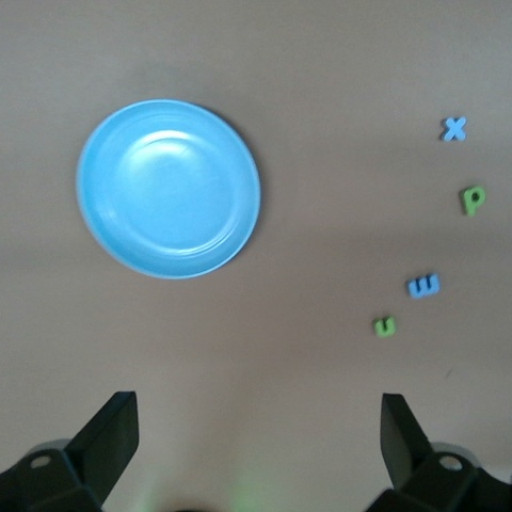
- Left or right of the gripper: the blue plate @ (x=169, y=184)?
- Left
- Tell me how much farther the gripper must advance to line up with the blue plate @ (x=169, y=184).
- 32.2 centimeters
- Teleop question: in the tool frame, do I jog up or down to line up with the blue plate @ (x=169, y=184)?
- Up
